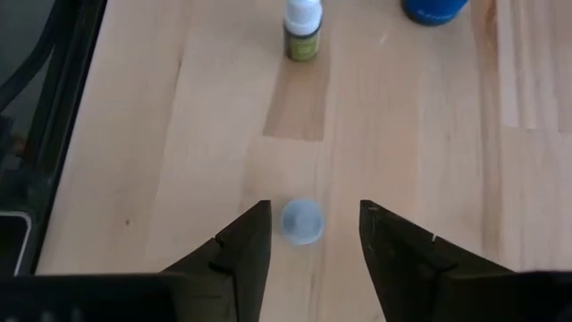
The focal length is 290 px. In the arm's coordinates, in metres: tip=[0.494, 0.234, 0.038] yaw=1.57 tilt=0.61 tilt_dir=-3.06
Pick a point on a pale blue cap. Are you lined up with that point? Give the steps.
Pale blue cap: at (300, 222)
Where the gripper would land if it went straight down: (317, 216)
Gap right in the image ≈ -0.008 m
Gap up in the image ≈ -0.003 m
Image right, in the arm's axes = (cos(yaw), sin(yaw)) = (cos(1.57), sin(1.57)) = (0.001, 1.000)
Image up, in the arm's axes = (-sin(yaw), cos(yaw)) = (-1.000, 0.001)
Move = gap right · image right + gap up · image up = -0.008 · (0.001, 1.000) + (-0.003) · (-1.000, 0.001) = (0.003, -0.008) m
New position = tip + move = (0.494, 0.234) + (0.003, -0.008) = (0.497, 0.226) m
Distance to move = √(0.003² + (-0.008)²) = 0.009 m
Lined up (within 0.02 m)? 0.009 < 0.02, so yes
